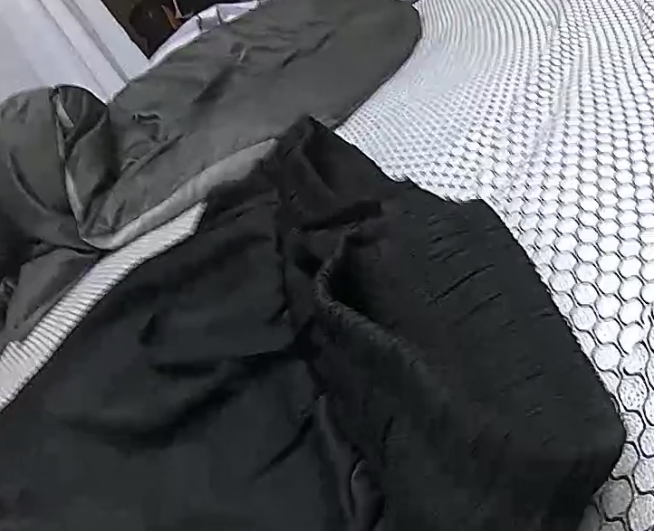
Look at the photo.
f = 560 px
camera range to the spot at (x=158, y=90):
1.05 m
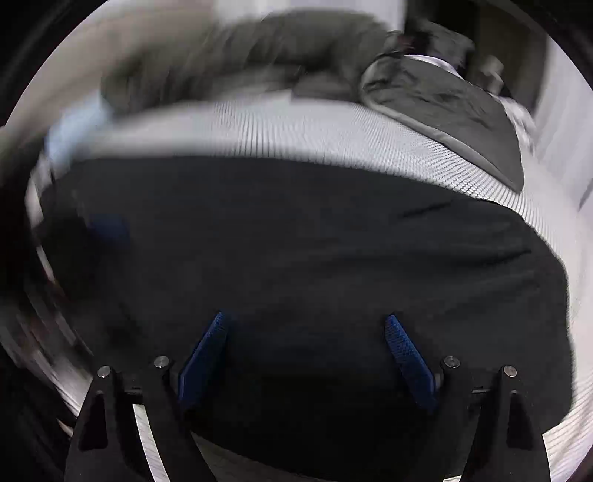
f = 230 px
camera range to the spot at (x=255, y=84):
0.55 m
